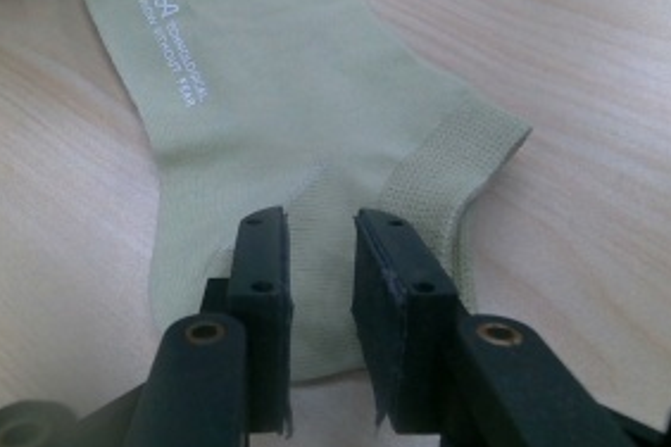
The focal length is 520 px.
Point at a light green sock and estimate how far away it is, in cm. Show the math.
Pixel: (305, 120)
Opposite edges: (158, 166), (474, 96)
Size in the image = sqrt((474 - 158)**2 + (166 - 96)**2) = 324 px
Actual size ~ 8.8 cm
Depth = focal length * actual size / size in the image = 520 * 8.8 / 324 = 14.1 cm
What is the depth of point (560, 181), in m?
0.136
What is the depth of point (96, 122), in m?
0.150
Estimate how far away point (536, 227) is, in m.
0.131
